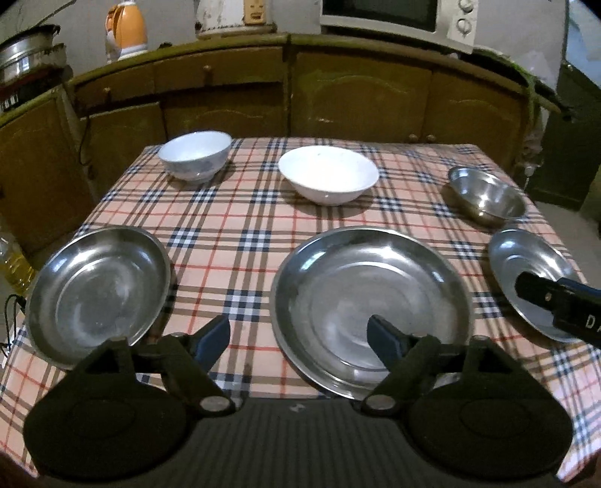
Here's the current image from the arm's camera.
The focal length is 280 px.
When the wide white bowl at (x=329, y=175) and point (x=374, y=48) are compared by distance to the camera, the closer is the wide white bowl at (x=329, y=175).
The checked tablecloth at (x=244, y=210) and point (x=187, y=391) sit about 14.2 inches from each other.
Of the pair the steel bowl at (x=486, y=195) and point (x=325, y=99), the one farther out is point (x=325, y=99).
